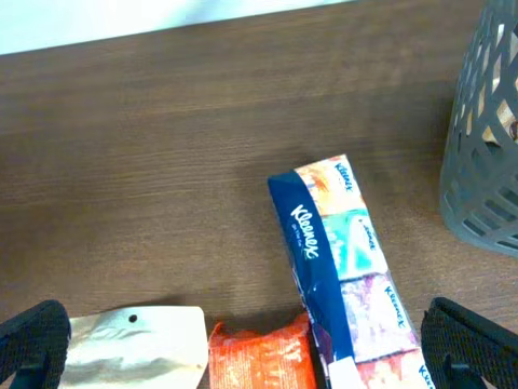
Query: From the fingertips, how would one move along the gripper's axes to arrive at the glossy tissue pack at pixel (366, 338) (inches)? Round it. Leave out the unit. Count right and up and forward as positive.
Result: (3, -5, 4)
